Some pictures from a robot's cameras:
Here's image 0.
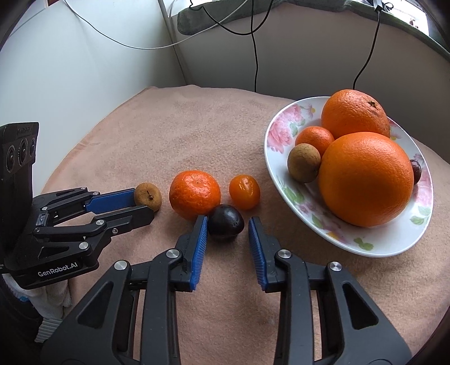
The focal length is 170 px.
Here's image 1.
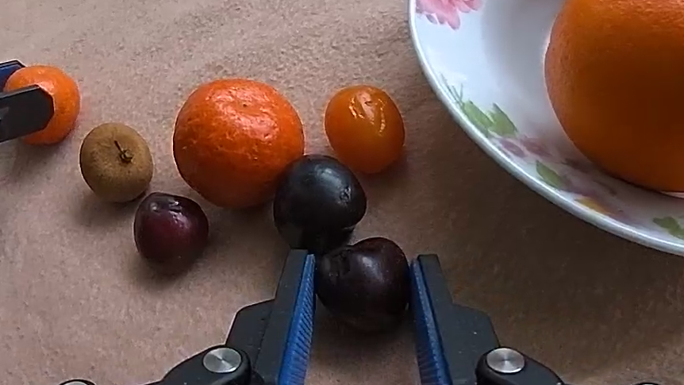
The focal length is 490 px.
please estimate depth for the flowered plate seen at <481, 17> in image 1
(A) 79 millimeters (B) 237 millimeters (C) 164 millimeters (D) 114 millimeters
(C)
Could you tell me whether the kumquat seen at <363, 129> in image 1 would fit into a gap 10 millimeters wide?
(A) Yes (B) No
(B)
